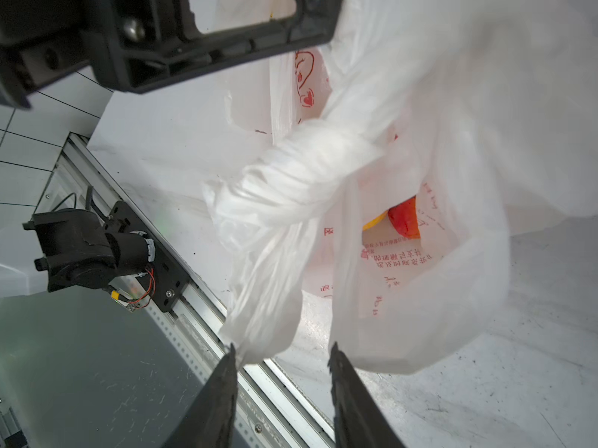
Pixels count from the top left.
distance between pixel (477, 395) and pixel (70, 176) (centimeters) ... 71.9
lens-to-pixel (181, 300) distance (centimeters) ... 38.0
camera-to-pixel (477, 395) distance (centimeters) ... 26.7
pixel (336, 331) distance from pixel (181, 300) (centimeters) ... 34.3
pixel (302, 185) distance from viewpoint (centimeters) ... 7.3
